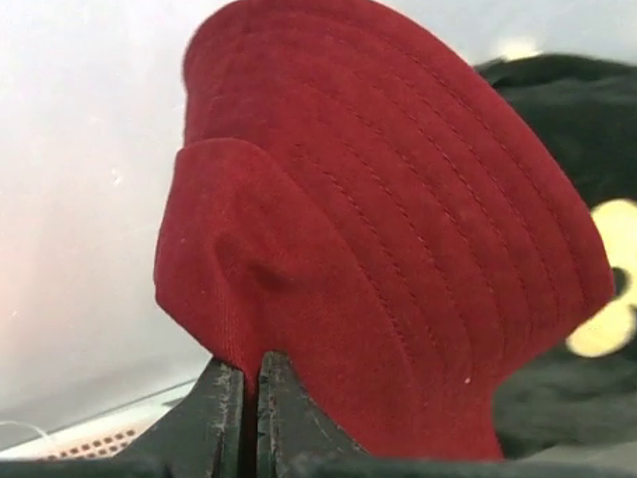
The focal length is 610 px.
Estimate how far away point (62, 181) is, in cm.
43.6
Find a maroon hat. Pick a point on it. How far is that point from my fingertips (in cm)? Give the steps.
Where the fingertips would meet: at (244, 361), depth: about 14.9 cm
Maroon hat: at (380, 246), depth: about 15.7 cm
Ahead = object depth - fingertip depth = 15.7 - 14.9 = 0.8 cm
Right of the fingertips: about 3.5 cm
Down from the fingertips: about -2.9 cm
Distance = sqrt(ahead^2 + right^2 + down^2) = sqrt(0.8^2 + 3.5^2 + (-2.9)^2) = 4.6 cm
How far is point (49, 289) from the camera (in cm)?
51.0
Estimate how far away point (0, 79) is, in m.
0.369
